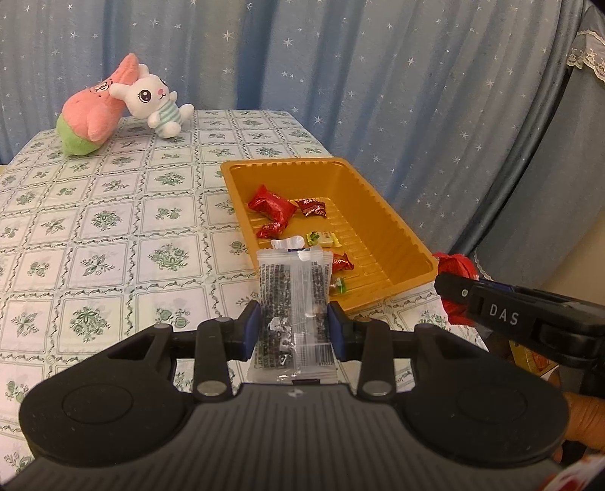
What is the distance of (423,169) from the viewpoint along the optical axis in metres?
1.08

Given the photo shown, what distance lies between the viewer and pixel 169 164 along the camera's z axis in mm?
472

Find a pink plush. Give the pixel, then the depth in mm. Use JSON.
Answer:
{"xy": [95, 113], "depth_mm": 402}

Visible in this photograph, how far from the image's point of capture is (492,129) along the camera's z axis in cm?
86.8

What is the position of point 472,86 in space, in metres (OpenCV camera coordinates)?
(0.675, -0.581, 0.805)

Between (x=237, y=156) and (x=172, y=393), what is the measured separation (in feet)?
1.72

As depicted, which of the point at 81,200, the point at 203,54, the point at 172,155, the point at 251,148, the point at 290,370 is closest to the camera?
the point at 290,370

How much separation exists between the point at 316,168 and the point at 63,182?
470mm

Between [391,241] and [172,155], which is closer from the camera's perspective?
[391,241]

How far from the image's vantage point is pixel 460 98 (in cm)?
85.0

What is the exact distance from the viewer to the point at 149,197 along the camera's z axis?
15.77 inches

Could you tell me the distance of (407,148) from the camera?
91.5cm

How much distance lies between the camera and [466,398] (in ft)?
0.16

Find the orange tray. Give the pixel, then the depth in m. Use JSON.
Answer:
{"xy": [382, 212], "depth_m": 0.385}

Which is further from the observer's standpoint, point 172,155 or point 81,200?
point 172,155

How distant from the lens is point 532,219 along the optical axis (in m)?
0.80

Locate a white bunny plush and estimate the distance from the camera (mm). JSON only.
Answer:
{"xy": [157, 102], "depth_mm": 492}

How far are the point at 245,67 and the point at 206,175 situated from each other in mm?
479

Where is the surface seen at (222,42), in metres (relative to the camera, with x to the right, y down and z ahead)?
(-0.191, -0.523, 0.603)

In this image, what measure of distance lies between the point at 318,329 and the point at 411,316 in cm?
24.0
